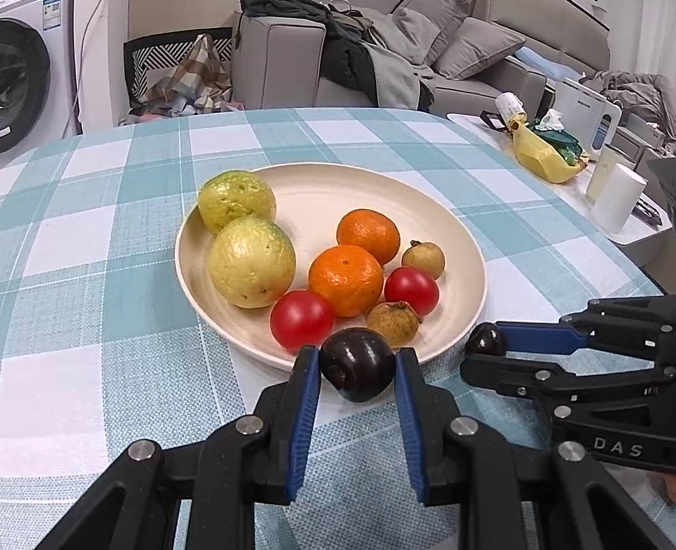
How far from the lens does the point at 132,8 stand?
1153 mm

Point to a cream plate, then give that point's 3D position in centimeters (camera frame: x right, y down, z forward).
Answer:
(460,248), at (9.7, -2.1, 27.3)

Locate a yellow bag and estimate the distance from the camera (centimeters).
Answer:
[545,155], 69.0 centimeters

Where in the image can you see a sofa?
(462, 97)

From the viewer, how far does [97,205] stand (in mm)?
294

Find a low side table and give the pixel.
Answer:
[563,190]

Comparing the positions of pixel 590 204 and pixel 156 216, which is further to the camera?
pixel 590 204

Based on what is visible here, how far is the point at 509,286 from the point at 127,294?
11.91 inches

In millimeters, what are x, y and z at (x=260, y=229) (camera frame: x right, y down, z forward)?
(-45, -26, 205)

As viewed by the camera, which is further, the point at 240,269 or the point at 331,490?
the point at 240,269

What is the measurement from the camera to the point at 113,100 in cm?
113.6

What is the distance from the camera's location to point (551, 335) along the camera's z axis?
0.167m

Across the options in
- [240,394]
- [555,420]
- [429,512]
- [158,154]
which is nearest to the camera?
[555,420]

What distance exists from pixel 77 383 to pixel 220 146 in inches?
12.61

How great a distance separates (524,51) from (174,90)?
1.982 m

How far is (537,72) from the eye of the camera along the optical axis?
1414 mm

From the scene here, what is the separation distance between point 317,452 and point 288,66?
3.992ft

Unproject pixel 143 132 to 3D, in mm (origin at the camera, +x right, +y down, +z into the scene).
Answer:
(-272, -193, 418)

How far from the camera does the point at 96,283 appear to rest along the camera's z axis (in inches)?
8.98

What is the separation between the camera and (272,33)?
970 millimetres

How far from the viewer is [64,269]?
23.1cm

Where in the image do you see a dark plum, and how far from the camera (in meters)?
[358,369], 0.099 meters
